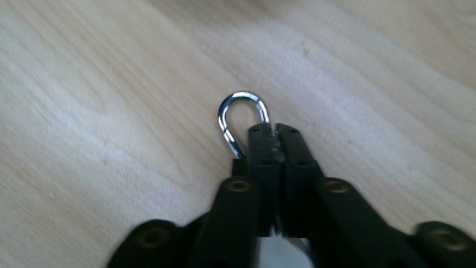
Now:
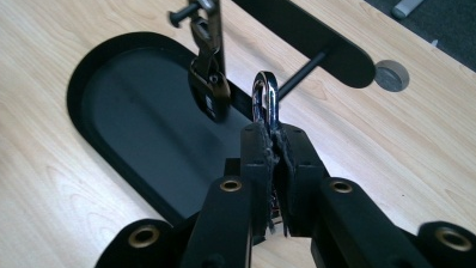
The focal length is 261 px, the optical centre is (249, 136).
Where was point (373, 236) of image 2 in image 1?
on the gripper
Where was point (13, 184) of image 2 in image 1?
out of view
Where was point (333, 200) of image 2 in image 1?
on the gripper
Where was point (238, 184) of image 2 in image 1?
on the gripper
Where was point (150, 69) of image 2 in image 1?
out of view
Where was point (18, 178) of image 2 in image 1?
out of view
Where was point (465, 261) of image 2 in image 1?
on the gripper
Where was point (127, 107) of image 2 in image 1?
out of view
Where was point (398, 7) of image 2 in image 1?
out of view
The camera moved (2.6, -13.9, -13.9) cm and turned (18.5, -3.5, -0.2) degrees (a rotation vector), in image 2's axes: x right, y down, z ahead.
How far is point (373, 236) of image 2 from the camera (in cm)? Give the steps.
Same point in image 1: it moves with the camera, so can't triangulate
Depth ≈ 5.4 cm
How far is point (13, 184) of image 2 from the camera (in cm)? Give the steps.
Same point in image 1: out of view, so can't triangulate
Depth ≈ 28.0 cm
